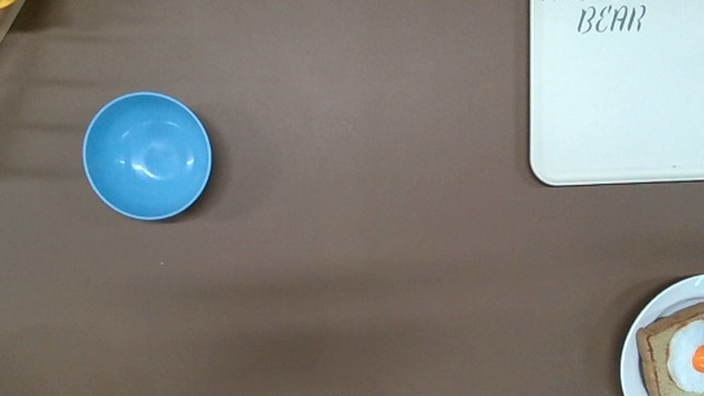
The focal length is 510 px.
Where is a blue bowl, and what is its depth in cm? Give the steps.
Position in the image: (146, 143)
Opposite edges: (83, 156), (211, 156)
Span in pixels = 211 - 83 = 128 px
Actual span ~ 13.4 cm
Depth = focal length * actual span / span in pixels = 510 * 13.4 / 128 = 53.4 cm
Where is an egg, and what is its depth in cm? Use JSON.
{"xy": [700, 345], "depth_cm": 60.7}
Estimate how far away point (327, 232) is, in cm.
60.4
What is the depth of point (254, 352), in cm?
61.5
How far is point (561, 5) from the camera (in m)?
0.587
